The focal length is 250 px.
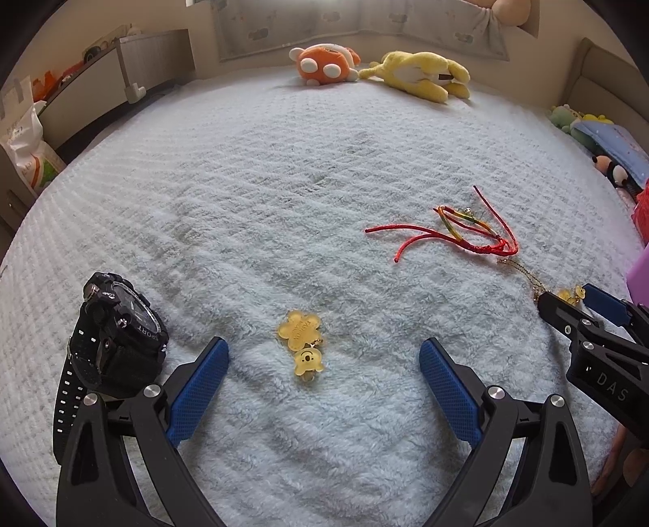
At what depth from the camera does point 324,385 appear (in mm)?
99

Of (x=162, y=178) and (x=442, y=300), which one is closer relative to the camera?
(x=442, y=300)

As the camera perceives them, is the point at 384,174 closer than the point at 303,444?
No

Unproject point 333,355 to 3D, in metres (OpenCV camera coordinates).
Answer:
(0.004, 0.038, 0.107)

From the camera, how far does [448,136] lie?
0.837 feet

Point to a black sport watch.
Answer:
(114, 337)

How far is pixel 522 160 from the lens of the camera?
0.241 metres

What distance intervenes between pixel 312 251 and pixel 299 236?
14 millimetres

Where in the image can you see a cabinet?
(102, 85)

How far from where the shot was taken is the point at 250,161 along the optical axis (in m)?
0.208

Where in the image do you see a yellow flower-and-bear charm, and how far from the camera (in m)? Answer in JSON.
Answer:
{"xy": [302, 341], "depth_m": 0.111}

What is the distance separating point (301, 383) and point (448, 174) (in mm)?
210

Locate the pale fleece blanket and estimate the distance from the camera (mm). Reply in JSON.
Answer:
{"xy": [284, 183], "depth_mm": 185}

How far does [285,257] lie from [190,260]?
62mm

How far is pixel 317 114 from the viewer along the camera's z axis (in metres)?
0.280

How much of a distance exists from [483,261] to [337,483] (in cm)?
14.9

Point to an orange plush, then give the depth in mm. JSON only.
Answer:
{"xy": [325, 65], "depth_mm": 373}

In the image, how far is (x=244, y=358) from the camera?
0.105m

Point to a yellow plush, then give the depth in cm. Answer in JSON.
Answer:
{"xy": [422, 75], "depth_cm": 34.3}

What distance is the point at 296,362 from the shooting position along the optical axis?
10.4 cm

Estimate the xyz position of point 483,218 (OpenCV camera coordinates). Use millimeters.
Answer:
(124, -41, 163)

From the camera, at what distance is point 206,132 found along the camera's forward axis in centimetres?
27.0

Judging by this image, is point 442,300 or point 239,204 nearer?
point 442,300
